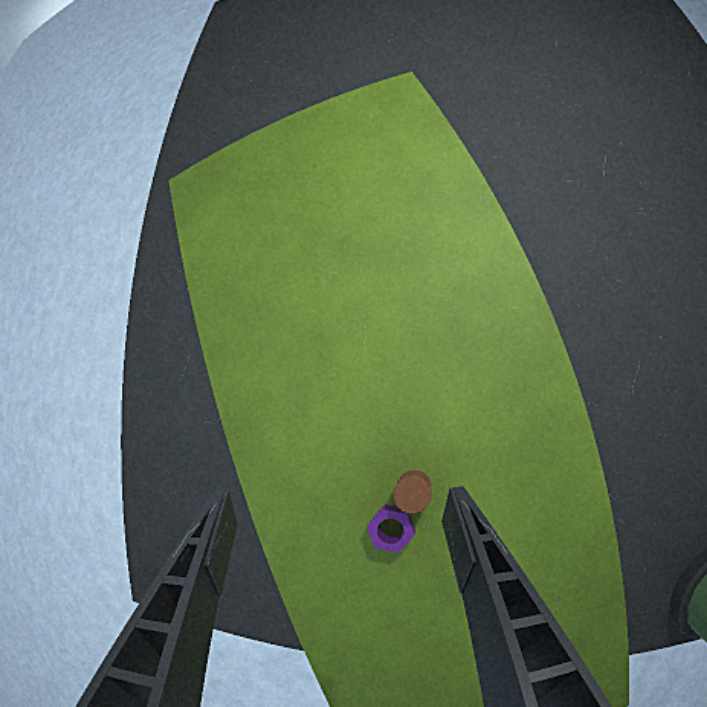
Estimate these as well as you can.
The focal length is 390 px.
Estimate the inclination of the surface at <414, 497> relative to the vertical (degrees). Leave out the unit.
90
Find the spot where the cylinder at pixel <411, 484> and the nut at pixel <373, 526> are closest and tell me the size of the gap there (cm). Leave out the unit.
0.4
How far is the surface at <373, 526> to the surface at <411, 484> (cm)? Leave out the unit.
4.8
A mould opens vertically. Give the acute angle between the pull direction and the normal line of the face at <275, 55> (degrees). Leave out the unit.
0
